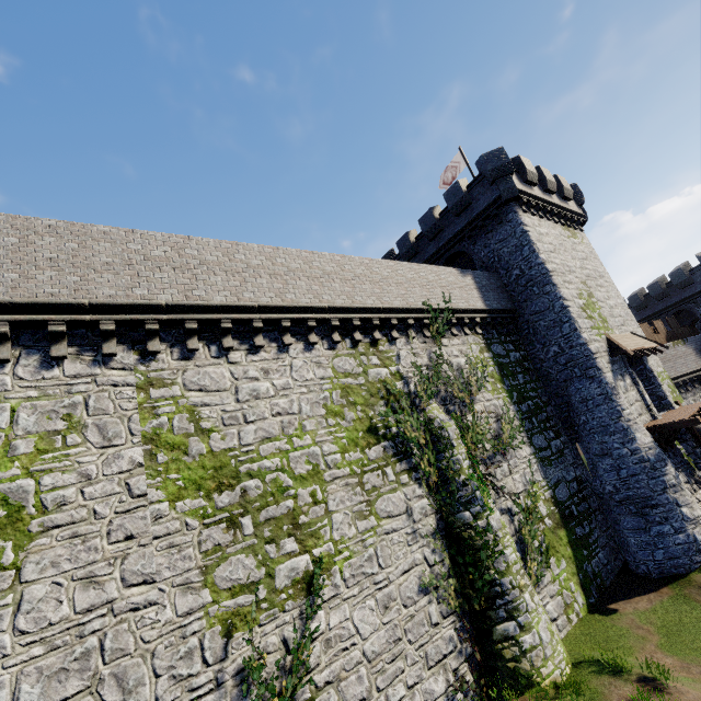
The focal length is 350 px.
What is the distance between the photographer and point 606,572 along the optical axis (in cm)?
1599

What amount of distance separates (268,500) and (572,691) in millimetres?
10309

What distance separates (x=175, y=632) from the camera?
24.8ft

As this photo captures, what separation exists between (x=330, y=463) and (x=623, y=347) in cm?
1716

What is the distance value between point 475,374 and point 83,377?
14.6 meters

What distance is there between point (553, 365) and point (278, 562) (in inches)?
676

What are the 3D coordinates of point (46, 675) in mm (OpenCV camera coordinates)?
(-5555, 5936, 6406)

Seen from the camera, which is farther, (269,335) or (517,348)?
(517,348)

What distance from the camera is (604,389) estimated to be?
17391 millimetres

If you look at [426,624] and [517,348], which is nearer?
[426,624]

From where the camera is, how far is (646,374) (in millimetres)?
21094

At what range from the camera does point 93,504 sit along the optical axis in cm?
771

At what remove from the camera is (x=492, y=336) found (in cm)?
1911

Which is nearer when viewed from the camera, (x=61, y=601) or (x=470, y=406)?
(x=61, y=601)

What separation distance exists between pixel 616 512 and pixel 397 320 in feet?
45.8

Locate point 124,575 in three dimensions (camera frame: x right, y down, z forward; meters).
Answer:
(-4.84, 4.82, 7.50)

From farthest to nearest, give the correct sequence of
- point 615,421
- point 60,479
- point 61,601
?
point 615,421, point 60,479, point 61,601

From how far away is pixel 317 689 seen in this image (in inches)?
333

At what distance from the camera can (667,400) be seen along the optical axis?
20406mm

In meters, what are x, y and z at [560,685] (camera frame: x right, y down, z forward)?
(6.10, 9.73, 10.20)

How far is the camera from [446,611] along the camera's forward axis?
11062mm

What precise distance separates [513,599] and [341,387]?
881 centimetres

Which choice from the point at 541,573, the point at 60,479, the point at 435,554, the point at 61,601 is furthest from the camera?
the point at 541,573
